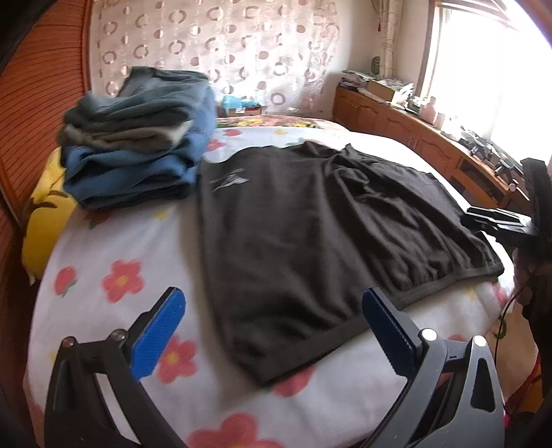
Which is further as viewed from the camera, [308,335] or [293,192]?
[293,192]

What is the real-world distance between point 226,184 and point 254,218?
6.0cm

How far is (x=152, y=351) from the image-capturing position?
0.218ft

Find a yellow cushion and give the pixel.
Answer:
(45, 221)

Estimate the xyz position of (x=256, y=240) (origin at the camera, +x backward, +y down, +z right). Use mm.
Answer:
(-180, 10, -15)

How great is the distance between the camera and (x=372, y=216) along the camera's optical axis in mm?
218

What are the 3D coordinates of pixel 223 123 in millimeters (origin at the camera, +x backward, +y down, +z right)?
(-1157, -649, -310)

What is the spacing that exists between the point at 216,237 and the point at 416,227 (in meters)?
0.226

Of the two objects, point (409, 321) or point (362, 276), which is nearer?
point (409, 321)

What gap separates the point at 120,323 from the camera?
11.4 centimetres

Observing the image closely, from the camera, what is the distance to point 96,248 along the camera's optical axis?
15.5 cm

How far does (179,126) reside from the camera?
17.0 centimetres

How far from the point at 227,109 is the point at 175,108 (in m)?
1.774

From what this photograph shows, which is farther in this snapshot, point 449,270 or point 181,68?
point 181,68

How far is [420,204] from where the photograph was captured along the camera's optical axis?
23.6 cm

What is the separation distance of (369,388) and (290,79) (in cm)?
219.1

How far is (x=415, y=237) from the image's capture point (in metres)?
0.203

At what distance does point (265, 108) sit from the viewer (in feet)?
6.003
